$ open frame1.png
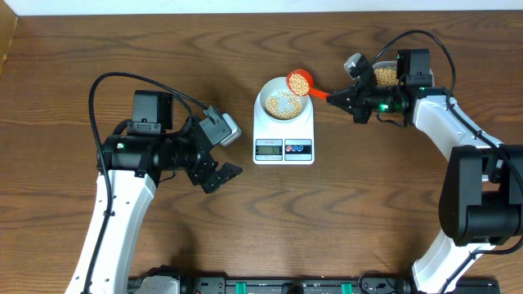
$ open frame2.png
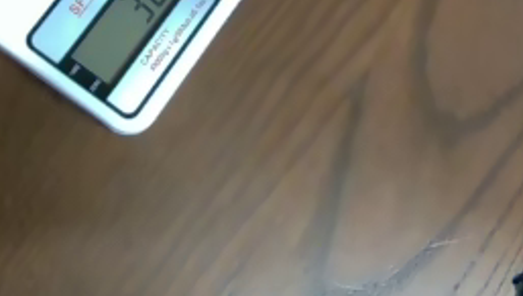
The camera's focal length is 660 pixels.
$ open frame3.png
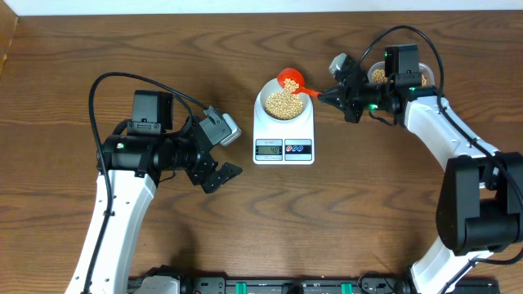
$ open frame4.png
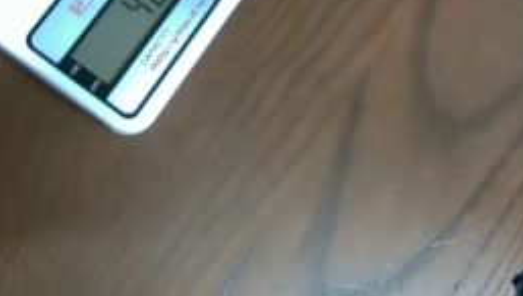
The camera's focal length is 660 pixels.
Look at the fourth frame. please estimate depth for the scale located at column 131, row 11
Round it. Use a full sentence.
The image puts the scale located at column 131, row 11 at a depth of 27 centimetres.

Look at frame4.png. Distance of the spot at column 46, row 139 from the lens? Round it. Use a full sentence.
The estimated depth of the spot at column 46, row 139 from the camera is 28 centimetres.

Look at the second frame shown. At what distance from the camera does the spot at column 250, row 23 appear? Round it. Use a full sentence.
The camera sees the spot at column 250, row 23 at a depth of 30 centimetres.

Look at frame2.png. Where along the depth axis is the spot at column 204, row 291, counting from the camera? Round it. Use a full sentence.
The z-distance from the camera to the spot at column 204, row 291 is 28 centimetres.

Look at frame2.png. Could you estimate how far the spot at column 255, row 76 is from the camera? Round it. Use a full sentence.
The depth of the spot at column 255, row 76 is 30 centimetres.

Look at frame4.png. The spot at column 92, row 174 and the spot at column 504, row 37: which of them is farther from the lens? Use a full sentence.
Checking the spot at column 92, row 174 against the spot at column 504, row 37, the farther from the camera turns out to be the spot at column 504, row 37.

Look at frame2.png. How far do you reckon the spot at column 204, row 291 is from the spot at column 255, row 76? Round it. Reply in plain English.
Straight-line distance, the spot at column 204, row 291 to the spot at column 255, row 76: 10 centimetres.

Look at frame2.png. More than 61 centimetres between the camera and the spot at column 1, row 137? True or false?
false

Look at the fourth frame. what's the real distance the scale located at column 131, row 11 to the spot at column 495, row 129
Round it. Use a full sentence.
Measured in 3D, the distance from the scale located at column 131, row 11 to the spot at column 495, row 129 is 18 centimetres.

